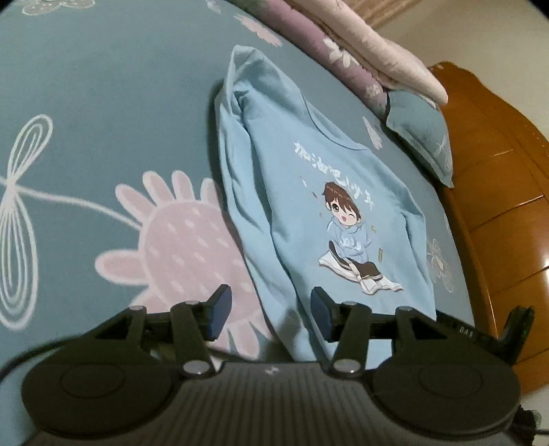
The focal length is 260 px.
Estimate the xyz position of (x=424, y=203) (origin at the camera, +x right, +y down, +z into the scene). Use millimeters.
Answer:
(453, -81, 646)

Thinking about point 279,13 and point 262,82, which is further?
point 279,13

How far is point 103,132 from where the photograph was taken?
0.146m

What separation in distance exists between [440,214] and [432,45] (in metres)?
1.808

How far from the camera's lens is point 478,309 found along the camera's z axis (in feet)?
1.959

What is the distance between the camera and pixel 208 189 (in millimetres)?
189

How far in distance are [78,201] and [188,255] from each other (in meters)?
0.079

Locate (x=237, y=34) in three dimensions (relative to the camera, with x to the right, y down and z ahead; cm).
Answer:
(-6.4, -38.1, 38.2)

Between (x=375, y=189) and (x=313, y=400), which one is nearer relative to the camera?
(x=313, y=400)

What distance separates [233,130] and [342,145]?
0.210 m

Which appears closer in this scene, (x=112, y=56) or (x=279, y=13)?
(x=112, y=56)

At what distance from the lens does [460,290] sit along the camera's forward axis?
22.51 inches

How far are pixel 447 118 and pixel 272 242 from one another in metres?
1.292

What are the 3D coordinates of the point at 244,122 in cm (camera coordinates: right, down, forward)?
(-2.7, -11.3, 24.7)

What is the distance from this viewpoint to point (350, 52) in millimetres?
649

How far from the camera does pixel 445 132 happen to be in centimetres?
76.4

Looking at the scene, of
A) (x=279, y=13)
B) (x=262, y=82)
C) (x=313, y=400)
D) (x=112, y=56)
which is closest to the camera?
(x=313, y=400)

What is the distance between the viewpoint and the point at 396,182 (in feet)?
1.309

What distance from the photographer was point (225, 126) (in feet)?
0.696

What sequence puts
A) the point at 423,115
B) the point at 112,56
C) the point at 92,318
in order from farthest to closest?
the point at 423,115 > the point at 112,56 > the point at 92,318

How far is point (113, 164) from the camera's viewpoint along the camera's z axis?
0.470 ft

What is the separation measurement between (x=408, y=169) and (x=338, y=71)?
0.381 m
